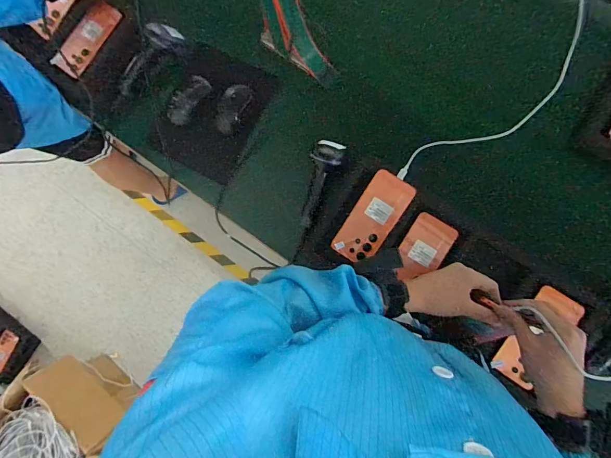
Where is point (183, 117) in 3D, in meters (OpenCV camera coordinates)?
(-0.247, -0.225, 0.735)

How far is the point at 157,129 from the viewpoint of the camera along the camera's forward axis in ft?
2.427

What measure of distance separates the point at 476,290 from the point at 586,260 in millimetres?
293

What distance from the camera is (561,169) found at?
0.685 metres

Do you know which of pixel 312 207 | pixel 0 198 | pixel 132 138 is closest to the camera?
pixel 312 207

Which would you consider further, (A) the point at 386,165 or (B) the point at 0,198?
(B) the point at 0,198

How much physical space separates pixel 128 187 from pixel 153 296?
0.450m

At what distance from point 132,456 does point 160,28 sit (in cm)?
76.8

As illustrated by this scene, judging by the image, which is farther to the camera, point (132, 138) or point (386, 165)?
point (132, 138)

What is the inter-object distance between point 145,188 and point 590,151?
4.620 ft

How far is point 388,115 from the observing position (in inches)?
25.28

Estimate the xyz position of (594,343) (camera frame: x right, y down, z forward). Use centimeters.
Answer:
(50.3, 19.9, 63.1)

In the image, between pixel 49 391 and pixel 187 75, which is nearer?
pixel 187 75

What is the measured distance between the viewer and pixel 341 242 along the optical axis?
66.5 centimetres

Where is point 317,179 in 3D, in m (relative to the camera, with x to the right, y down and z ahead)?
(0.023, -0.093, 0.681)

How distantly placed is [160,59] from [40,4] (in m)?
0.203

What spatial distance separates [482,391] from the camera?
36.9cm

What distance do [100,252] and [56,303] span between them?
0.262 meters

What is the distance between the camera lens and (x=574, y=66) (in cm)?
63.7

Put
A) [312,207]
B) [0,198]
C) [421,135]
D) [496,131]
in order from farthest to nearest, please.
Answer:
1. [0,198]
2. [312,207]
3. [421,135]
4. [496,131]

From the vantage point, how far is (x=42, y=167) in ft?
5.042

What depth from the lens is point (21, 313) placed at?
145.6 cm

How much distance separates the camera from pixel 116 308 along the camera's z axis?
4.730 feet
